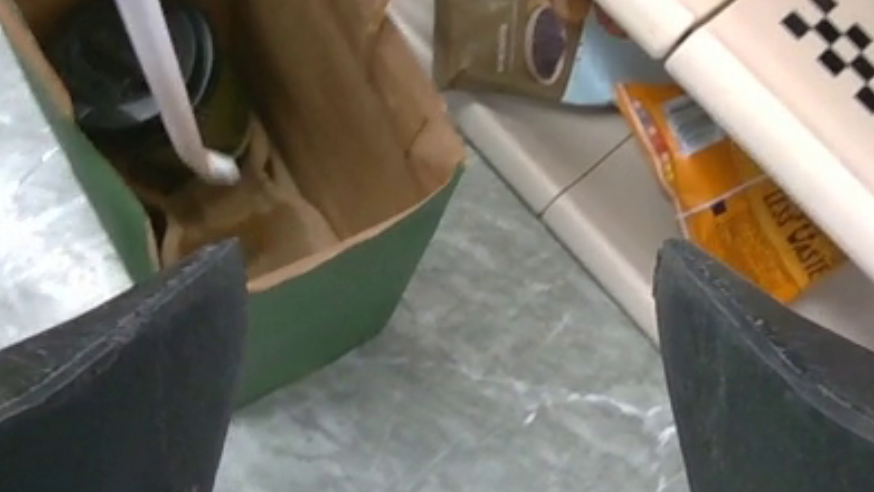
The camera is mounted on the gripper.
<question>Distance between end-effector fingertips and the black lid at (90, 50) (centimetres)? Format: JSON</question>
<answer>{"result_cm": 34}</answer>
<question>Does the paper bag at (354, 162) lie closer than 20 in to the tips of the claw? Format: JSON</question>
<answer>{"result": true}</answer>
